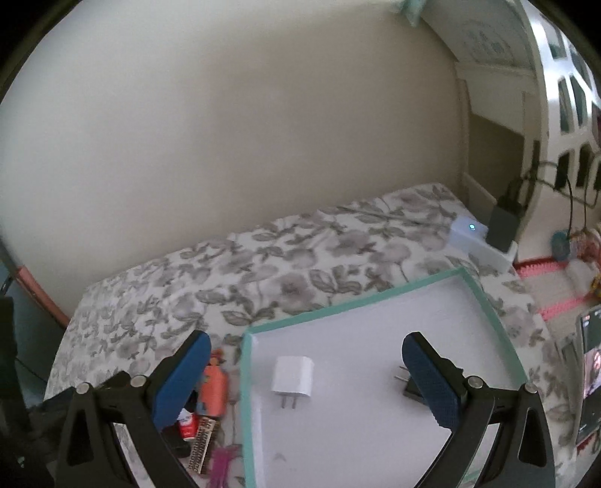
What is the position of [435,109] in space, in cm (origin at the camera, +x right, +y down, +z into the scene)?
(28.4, -33.7, 35.6)

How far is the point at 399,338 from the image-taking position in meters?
0.24

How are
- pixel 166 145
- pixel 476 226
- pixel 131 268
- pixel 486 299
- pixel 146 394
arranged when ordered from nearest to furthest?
pixel 146 394 < pixel 486 299 < pixel 476 226 < pixel 166 145 < pixel 131 268

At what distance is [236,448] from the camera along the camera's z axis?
0.20 metres

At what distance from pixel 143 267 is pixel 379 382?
0.66m

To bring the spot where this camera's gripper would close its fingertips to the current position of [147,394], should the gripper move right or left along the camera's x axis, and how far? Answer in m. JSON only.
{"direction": "left", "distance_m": 0.055}

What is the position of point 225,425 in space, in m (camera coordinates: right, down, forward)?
(-0.096, 0.196, 0.220)

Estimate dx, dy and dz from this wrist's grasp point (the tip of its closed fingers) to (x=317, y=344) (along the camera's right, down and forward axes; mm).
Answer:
(14, 59, 137)

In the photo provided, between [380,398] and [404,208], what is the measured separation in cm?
33.9

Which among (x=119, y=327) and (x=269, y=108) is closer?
(x=269, y=108)

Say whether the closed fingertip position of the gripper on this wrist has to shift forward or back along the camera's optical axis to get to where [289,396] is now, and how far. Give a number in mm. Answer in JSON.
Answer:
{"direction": "forward", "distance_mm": 97}

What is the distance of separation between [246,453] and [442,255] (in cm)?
35.9

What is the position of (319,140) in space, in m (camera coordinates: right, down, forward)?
(0.030, -0.253, 0.423)

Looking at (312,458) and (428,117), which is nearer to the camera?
(312,458)

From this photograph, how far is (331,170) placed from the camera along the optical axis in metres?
0.47

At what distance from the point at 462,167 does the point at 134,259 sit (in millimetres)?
994

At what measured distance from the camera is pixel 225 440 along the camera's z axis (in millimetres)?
206

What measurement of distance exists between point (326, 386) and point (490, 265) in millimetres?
285

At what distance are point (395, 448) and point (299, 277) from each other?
26.2 cm

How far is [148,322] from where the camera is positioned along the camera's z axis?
0.38 metres

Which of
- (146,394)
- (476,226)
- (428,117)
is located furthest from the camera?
(428,117)

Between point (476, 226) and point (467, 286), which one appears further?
point (476, 226)

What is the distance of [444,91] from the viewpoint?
1.055ft

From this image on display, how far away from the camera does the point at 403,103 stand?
0.36 m

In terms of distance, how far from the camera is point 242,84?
0.34m

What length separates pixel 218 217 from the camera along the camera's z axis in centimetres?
53.6

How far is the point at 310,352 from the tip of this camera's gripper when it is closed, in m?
0.15
